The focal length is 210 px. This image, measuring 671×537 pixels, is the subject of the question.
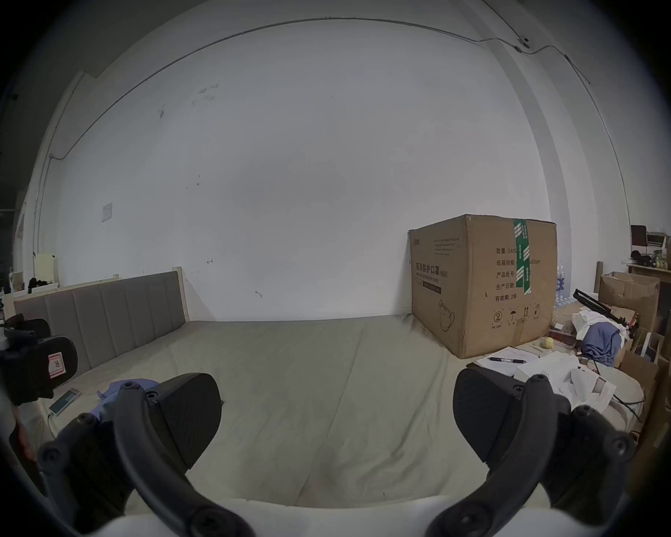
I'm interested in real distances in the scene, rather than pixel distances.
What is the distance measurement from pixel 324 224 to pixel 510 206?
1344 millimetres

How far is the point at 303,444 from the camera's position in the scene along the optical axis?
0.329 meters

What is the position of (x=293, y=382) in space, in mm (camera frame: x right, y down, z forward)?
(-128, 344, 566)

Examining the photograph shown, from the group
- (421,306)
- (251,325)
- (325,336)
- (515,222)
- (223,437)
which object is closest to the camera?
(223,437)

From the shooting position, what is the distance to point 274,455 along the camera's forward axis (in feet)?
0.959

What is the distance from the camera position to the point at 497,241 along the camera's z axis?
0.572 meters

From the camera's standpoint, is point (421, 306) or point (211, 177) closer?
point (421, 306)

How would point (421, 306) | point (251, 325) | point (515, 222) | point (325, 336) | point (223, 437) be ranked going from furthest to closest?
point (251, 325) → point (421, 306) → point (325, 336) → point (515, 222) → point (223, 437)

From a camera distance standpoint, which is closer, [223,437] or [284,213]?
[223,437]

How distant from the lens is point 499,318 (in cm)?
59.2

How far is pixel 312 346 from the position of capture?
2.748ft

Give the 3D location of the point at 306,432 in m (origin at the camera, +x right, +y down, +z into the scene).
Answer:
(-0.063, 0.358, 0.364)

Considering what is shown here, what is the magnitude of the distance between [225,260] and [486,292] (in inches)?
53.56

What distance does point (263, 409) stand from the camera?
1.430ft

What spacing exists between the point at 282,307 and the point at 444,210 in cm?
116.1

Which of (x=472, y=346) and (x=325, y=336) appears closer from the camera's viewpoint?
(x=472, y=346)

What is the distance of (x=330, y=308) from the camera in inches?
48.16

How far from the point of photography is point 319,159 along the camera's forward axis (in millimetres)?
1160

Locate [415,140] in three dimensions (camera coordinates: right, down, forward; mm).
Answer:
(516, -828, 1134)

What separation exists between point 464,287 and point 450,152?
1.042 m

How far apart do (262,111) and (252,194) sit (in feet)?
2.086

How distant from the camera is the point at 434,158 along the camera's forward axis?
1.141 metres

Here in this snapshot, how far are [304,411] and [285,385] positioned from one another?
13.5 cm
